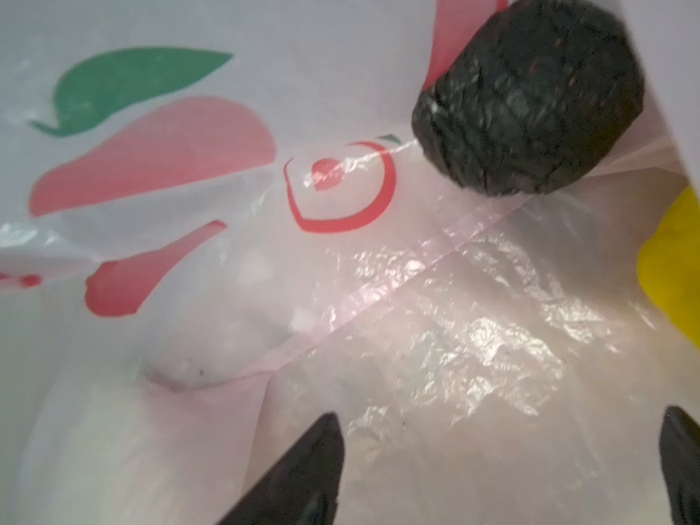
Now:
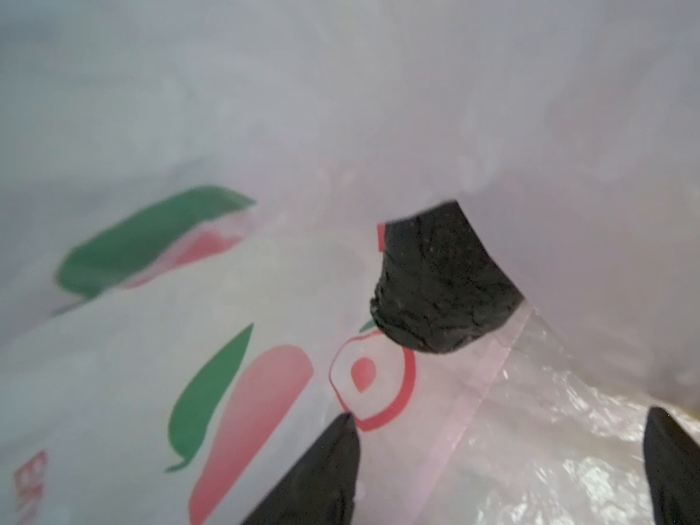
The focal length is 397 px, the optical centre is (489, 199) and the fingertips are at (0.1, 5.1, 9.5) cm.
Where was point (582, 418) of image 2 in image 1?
[543, 305]
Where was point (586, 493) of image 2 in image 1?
[519, 366]
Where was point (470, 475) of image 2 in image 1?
[413, 310]
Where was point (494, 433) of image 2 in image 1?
[453, 283]
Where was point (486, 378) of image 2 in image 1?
[464, 233]
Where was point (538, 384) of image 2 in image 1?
[516, 259]
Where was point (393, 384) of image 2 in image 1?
[360, 201]
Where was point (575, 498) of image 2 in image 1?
[507, 366]
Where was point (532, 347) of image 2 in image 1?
[526, 224]
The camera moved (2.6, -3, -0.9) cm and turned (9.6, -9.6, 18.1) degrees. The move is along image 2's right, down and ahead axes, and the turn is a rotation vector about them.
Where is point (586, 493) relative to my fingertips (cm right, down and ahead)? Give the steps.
Match in image 1: (519, 366)
Lens distortion: small
Without the rotation = (519, 366) rotated by (-9.6, 9.6, -18.1) degrees = (662, 427)
Shift in x = 662 − 586 = 76 px
Pixels from centre = 662 − 489 = 173 px
Depth = (focal length × move right − pixels from centre × move ahead) ÷ shift = (397 × 2.6 − 173 × (-0.9)) ÷ 76 = (1032.2 − (-155.7)) ÷ 76 = 1187.9 ÷ 76 = 15.6 cm
Right of the camera ≈ 3.8 cm
Down from the camera ≈ 10.8 cm
From the fingertips = (right, down, depth) − fingertips = (3.8, 10.8, 15.6) − (0.1, 5.1, 9.5) = (3.7, 5.7, 6.1) cm
Is that point where the fingertips would close? no
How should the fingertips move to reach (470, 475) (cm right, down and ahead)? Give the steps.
Match in image 1: (413, 310)
Lens distortion: small, but non-square pixels can throw off triangulation
Depth by eye ≈ 17.6 cm
Right of the camera ≈ -0.9 cm
Down from the camera ≈ 11.5 cm
From the fingertips = (right, down, depth) − fingertips = (-0.9, 11.5, 17.6) − (0.1, 5.1, 9.5) = (-1.0, 6.4, 8.1) cm
Is that point where the fingertips would close? no
